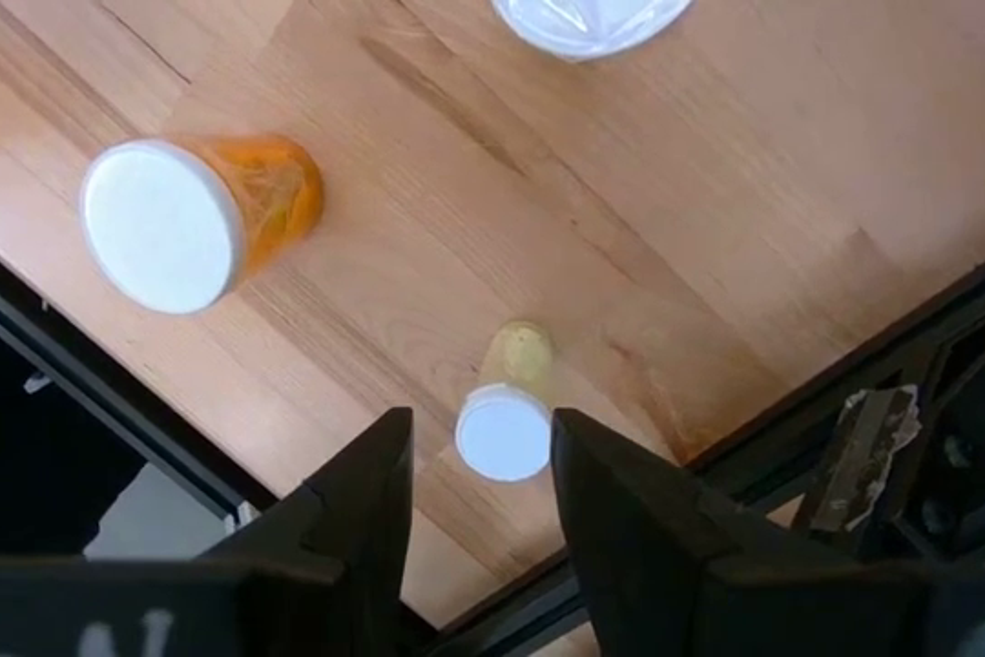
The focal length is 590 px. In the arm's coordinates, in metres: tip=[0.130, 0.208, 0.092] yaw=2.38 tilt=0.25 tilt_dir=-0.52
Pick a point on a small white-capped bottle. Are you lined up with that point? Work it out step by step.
Small white-capped bottle: pixel (508, 418)
Spot straight below the gripper: (536, 267)
Error right in the image ≈ -0.001 m
Error up in the image ≈ -0.021 m
Image right, in the arm's axes = (cos(yaw), sin(yaw)) = (cos(2.38), sin(2.38)) = (-0.724, 0.690)
Image up, in the arm's axes = (-sin(yaw), cos(yaw)) = (-0.690, -0.724)
Move = error right × image right + error up × image up = -0.001 × (-0.724, 0.690) + (-0.021) × (-0.690, -0.724) = (0.015, 0.015) m
Target = tip + move = (0.130, 0.208) + (0.015, 0.015) = (0.145, 0.223) m
Distance to move = √(0.015² + 0.015²) = 0.021 m
Lined up (within 0.02 m)? 0.021 ≥ 0.02, so no
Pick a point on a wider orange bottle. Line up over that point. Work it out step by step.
Wider orange bottle: pixel (194, 212)
Spot straight below the gripper: (536, 267)
Error right in the image ≈ -0.078 m
Error up in the image ≈ 0.029 m
Image right, in the arm's axes = (cos(yaw), sin(yaw)) = (cos(2.38), sin(2.38)) = (-0.724, 0.690)
Image up, in the arm's axes = (-sin(yaw), cos(yaw)) = (-0.690, -0.724)
Move = error right × image right + error up × image up = -0.078 × (-0.724, 0.690) + 0.029 × (-0.690, -0.724) = (0.036, -0.075) m
Target = tip + move = (0.130, 0.208) + (0.036, -0.075) = (0.166, 0.133) m
Distance to move = √(0.036² + (-0.075)²) = 0.083 m
Lined up already (within 0.02 m)? 0.083 ≥ 0.02, so no
